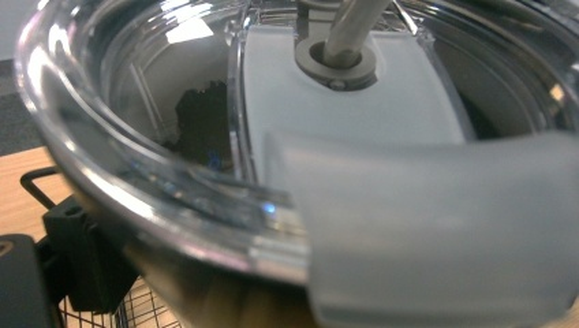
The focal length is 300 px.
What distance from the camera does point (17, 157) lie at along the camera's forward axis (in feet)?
0.921

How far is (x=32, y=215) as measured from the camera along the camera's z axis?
0.244 m

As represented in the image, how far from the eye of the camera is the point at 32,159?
28.0 centimetres
